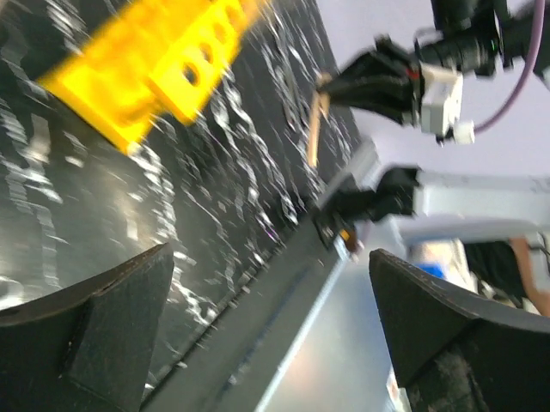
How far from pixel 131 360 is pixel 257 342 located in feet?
1.048

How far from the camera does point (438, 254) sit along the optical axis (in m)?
0.984

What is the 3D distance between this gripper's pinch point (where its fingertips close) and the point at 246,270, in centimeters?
26.8

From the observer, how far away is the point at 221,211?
0.391 meters

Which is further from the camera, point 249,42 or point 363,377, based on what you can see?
point 363,377

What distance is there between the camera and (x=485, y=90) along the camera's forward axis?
0.693 metres

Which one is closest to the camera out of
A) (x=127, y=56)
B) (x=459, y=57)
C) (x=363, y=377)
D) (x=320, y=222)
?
(x=127, y=56)

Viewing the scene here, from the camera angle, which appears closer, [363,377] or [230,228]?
[230,228]

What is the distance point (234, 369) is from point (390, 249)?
58.9 cm

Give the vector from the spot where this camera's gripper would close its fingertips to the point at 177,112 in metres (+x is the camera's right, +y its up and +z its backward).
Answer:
(-0.071, 0.090, -0.097)

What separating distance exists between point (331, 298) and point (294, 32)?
477mm

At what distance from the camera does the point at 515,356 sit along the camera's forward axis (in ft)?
0.198

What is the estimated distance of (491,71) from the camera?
394 mm

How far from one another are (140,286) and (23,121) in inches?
8.29

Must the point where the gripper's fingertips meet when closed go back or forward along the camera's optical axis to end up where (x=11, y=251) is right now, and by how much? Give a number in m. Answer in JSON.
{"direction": "forward", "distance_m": 0.075}

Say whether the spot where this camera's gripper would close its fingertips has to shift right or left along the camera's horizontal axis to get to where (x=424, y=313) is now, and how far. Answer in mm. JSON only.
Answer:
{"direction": "right", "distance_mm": 44}

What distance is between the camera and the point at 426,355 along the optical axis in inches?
3.69

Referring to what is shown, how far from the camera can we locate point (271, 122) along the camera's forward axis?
19.65 inches

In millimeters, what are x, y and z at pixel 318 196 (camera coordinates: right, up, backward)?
(74, 21, -586)

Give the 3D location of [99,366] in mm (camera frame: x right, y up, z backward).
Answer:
(-45, -40, -85)

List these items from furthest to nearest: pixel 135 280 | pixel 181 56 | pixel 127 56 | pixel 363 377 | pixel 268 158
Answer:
pixel 363 377 > pixel 268 158 > pixel 127 56 > pixel 181 56 > pixel 135 280

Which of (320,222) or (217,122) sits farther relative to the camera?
(320,222)

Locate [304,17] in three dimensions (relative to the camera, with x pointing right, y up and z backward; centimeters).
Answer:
(5.5, 37.3, -64.5)

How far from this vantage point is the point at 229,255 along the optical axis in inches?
15.38

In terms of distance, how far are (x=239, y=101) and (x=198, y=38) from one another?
177 millimetres

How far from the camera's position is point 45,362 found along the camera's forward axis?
6.4 cm
